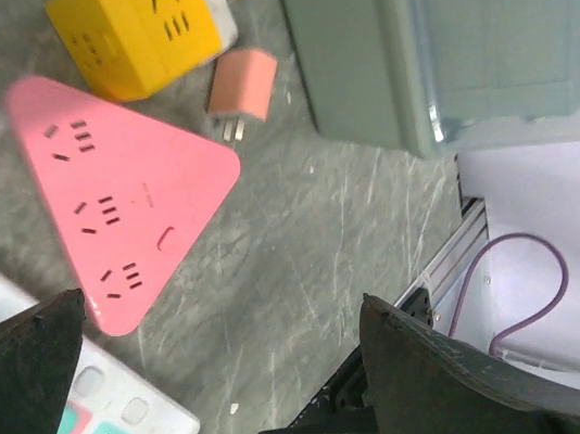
> If the gripper moves 30 cm in the direction it points, is it still short of the yellow plug at column 140, row 32, or not?
a) No
b) Yes
a
> To center the gripper on the yellow plug at column 140, row 32, go left or right?
a) left
b) right
a
